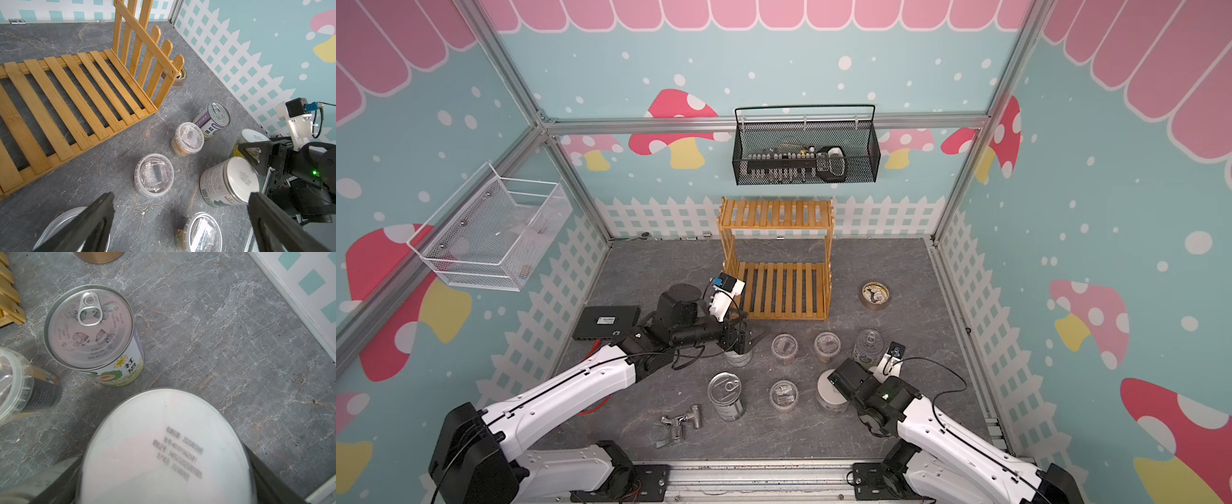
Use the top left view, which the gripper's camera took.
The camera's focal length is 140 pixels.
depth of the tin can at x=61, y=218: 0.187 meters
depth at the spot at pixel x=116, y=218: 0.256 meters
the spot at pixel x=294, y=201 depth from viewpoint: 0.337 meters
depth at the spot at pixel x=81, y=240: 0.076 meters
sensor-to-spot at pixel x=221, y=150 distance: 0.419 meters
